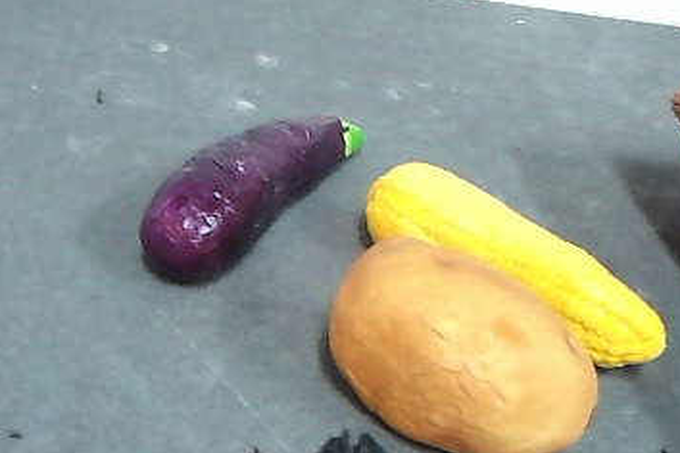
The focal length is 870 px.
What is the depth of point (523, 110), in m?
0.555
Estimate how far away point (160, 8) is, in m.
0.580
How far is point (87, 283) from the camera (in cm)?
32.9
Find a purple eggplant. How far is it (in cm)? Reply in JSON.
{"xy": [210, 210], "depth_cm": 32.9}
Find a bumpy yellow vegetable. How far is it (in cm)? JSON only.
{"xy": [419, 200], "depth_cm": 35.6}
